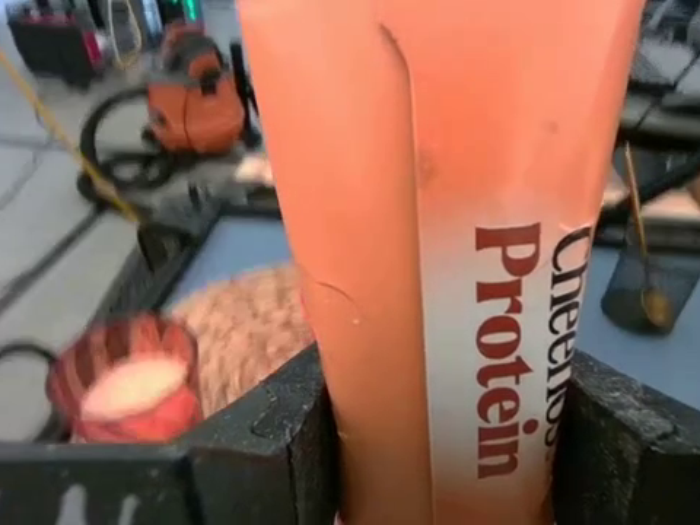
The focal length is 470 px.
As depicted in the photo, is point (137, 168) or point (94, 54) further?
point (94, 54)

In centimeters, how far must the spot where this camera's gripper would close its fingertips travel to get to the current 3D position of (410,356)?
4.5

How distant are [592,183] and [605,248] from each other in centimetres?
64.2

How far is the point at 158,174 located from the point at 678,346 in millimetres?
2460

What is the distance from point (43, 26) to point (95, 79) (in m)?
0.394

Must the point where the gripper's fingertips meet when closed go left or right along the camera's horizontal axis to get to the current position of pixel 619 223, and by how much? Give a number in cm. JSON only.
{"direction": "right", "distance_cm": 33.9}

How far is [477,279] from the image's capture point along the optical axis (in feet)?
0.195

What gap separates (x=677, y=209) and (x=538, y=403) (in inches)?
30.57

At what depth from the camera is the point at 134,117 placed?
10.212 feet

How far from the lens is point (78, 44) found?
10.964ft

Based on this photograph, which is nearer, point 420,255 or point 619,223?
point 420,255

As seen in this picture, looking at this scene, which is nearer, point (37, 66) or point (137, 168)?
point (137, 168)

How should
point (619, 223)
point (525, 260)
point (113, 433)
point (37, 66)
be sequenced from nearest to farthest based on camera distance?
point (525, 260) → point (113, 433) → point (619, 223) → point (37, 66)

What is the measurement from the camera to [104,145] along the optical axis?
9.200ft

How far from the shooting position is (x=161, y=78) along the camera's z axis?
2393mm

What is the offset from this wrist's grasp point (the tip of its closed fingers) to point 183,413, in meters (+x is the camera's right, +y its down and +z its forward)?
(-0.132, 0.081, 0.218)

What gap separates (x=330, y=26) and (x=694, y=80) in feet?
3.713

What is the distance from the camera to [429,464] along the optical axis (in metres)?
0.073

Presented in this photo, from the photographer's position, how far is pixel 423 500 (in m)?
0.077

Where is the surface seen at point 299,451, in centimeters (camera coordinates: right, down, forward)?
(-0.6, 2.5, 6.3)

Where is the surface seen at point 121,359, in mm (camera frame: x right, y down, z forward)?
(-167, 72, 364)

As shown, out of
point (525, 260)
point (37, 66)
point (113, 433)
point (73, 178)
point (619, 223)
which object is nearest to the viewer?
point (525, 260)

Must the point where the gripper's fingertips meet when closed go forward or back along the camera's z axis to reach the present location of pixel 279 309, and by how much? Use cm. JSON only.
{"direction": "forward", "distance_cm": 41.0}

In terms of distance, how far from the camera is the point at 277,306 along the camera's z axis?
52.2cm

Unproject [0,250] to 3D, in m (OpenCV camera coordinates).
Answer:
(-1.405, -0.049, 2.045)

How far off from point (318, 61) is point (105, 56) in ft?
14.036

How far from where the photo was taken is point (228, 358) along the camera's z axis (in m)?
0.470
